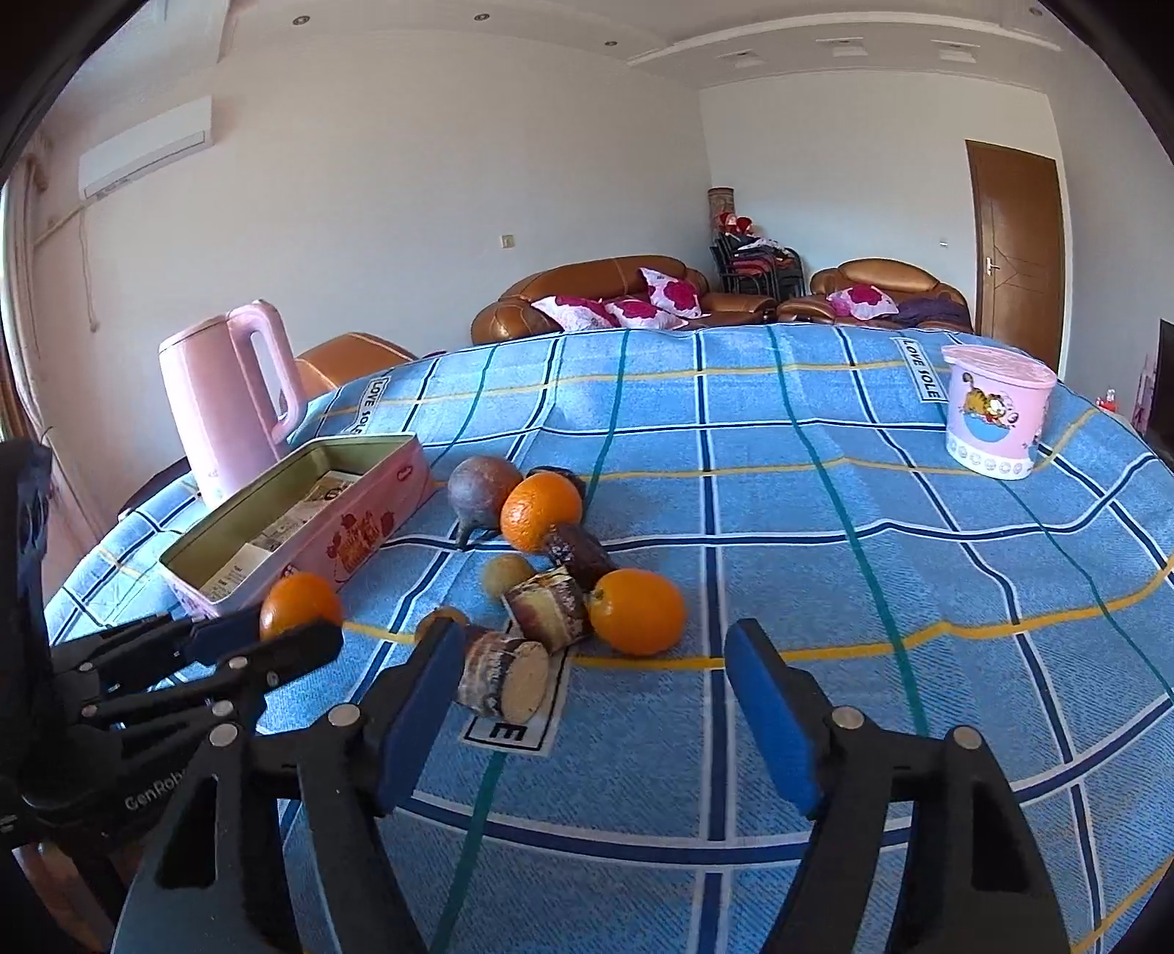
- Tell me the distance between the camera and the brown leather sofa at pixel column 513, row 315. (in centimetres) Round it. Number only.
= 232
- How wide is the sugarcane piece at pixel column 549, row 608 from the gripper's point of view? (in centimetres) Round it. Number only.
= 3
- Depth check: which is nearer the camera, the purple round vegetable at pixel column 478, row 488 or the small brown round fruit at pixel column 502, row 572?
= small brown round fruit
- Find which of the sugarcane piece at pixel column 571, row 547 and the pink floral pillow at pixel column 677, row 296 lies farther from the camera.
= pink floral pillow
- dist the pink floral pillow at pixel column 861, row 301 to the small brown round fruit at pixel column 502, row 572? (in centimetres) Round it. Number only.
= 337
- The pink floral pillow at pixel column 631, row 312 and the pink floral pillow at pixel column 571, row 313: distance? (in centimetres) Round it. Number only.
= 41
